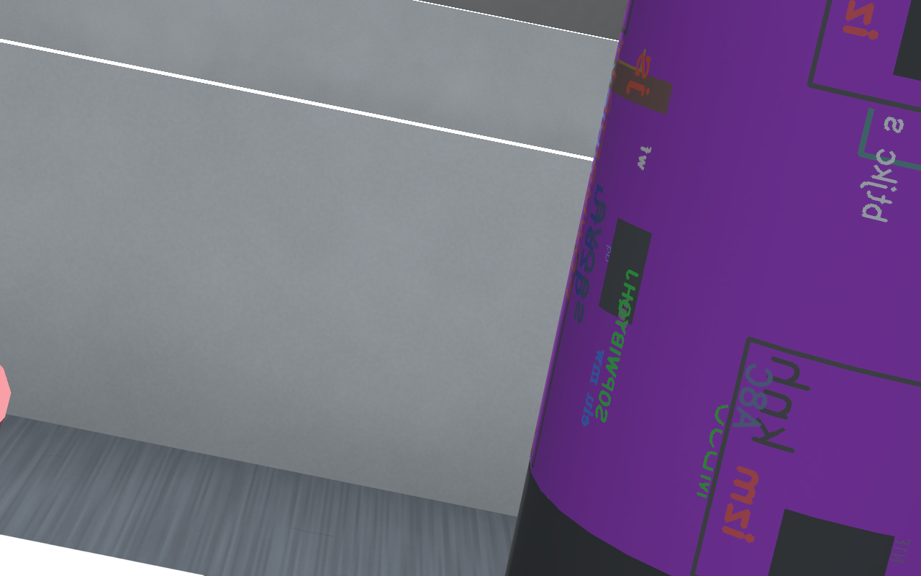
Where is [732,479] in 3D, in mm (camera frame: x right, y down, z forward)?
(35, 24, 222)

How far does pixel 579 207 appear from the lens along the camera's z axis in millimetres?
345

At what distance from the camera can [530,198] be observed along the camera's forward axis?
345mm

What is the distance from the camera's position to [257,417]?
0.36 meters

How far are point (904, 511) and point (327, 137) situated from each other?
0.530 feet

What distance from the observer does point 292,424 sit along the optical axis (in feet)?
1.17

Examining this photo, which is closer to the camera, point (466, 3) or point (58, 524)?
point (58, 524)

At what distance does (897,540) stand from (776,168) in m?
0.05

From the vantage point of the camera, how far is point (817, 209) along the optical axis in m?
0.21

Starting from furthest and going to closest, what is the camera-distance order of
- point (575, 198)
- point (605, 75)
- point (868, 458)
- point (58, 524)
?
point (605, 75) > point (575, 198) > point (58, 524) > point (868, 458)

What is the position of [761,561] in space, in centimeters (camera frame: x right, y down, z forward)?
(3.8, 3.5, 22.2)

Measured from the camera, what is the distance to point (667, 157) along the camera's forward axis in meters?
0.23

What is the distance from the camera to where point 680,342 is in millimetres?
225

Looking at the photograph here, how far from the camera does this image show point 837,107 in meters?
0.21

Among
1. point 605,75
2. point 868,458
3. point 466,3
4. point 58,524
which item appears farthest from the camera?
point 466,3

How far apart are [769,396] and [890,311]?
1.8 cm

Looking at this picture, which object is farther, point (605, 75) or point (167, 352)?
point (605, 75)

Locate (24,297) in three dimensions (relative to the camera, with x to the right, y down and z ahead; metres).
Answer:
(-0.088, 0.002, 0.353)

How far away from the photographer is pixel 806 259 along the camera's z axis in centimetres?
21.4

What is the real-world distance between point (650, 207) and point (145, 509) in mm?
135

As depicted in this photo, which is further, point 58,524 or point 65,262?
point 65,262

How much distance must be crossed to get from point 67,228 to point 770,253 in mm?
178
